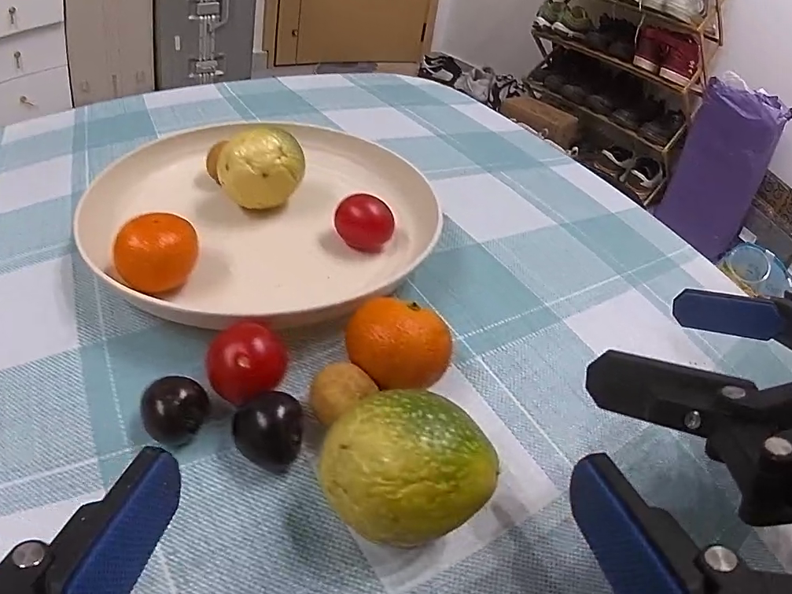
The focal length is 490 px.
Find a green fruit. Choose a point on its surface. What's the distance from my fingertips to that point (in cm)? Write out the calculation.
Where the fingertips would meet: pixel (372, 440), depth: about 13.1 cm
Green fruit: pixel (406, 469), depth: about 12.9 cm
Ahead = object depth - fingertip depth = 12.9 - 13.1 = -0.2 cm
Right of the fingertips: about 0.9 cm
Down from the fingertips: about 0.8 cm
Straight-line distance = sqrt(ahead^2 + right^2 + down^2) = sqrt((-0.2)^2 + 0.9^2 + 0.8^2) = 1.2 cm
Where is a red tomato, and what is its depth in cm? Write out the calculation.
Pixel: (248, 359)
Edges: (209, 378), (281, 343)
Size in the image = sqrt((281 - 209)^2 + (378 - 343)^2) = 80 px
True size: about 3.2 cm
Distance from the camera = focal length * true size / size in the image = 490 * 3.2 / 80 = 19.6 cm
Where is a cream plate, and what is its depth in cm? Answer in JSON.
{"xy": [283, 267], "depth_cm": 26.0}
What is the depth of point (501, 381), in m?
0.226
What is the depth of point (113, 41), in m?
1.400
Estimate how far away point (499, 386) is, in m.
0.223
